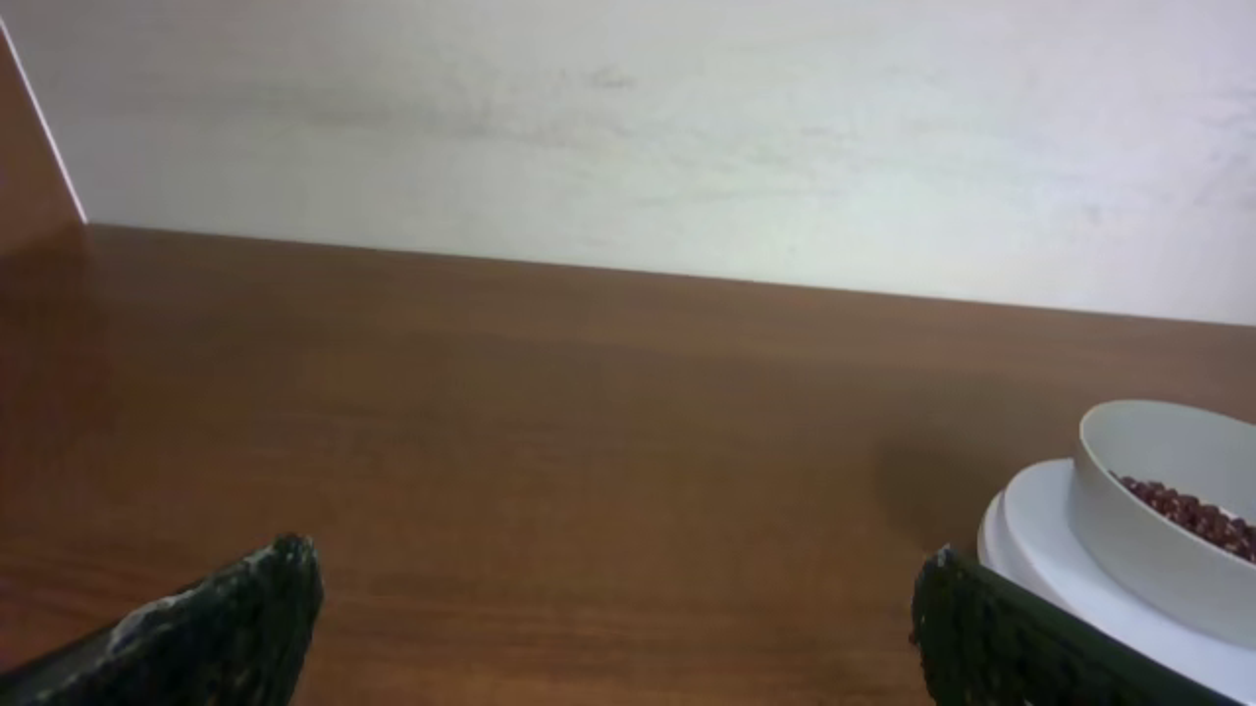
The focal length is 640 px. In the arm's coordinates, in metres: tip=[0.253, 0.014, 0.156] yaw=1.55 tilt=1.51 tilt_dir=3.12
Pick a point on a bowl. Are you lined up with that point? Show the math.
Bowl: at (1158, 450)
Where the gripper would land if it went straight down: below the picture
Gap right in the picture ≈ 0.268 m
Gap up in the picture ≈ 0.183 m
Picture right, in the arm's axes = (cos(yaw), sin(yaw)) = (cos(1.55), sin(1.55)) = (0.021, 1.000)
Picture up, in the arm's axes = (-sin(yaw), cos(yaw)) = (-1.000, 0.021)
Move = gap right × picture right + gap up × picture up = 0.268 × (0.021, 1.000) + 0.183 × (-1.000, 0.021) = (-0.177, 0.272) m
Target = tip + move = (0.253, 0.014) + (-0.177, 0.272) = (0.076, 0.286) m
Distance to move = √((-0.177)² + 0.272²) = 0.325 m
Lined up (within 0.02 m)? 0.325 ≥ 0.02, so no
